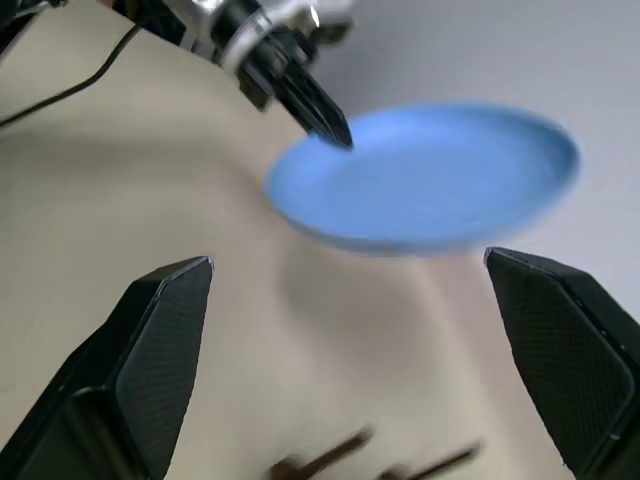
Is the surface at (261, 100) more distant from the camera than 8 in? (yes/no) Yes.
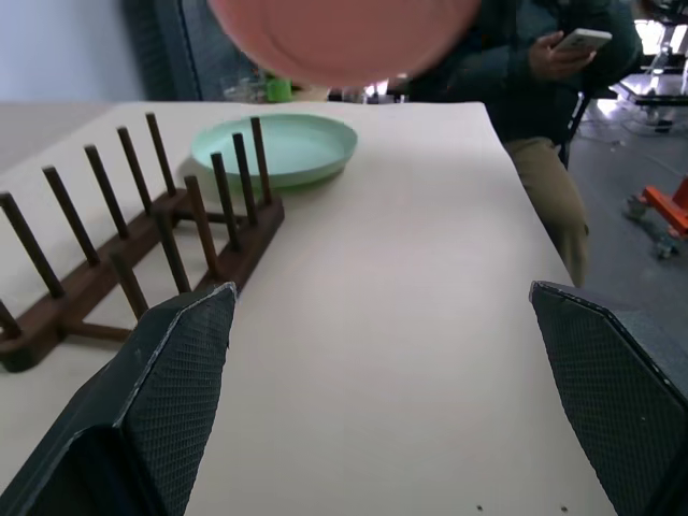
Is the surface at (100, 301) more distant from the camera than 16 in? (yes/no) No.
